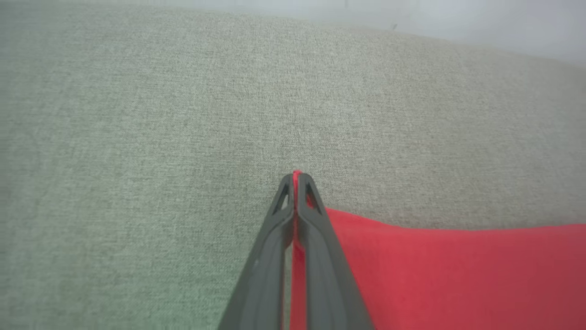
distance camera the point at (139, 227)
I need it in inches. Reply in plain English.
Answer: The distance from the camera to the point at (139, 227) is 4.2 in.
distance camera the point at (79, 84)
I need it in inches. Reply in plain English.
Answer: The distance from the camera to the point at (79, 84) is 5.1 in.
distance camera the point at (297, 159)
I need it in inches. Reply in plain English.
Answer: The distance from the camera to the point at (297, 159) is 5.1 in.
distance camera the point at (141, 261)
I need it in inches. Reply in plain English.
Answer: The distance from the camera to the point at (141, 261) is 4.0 in.
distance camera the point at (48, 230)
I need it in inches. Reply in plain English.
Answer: The distance from the camera to the point at (48, 230) is 3.9 in.
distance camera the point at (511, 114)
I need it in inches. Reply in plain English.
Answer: The distance from the camera to the point at (511, 114) is 6.9 in.
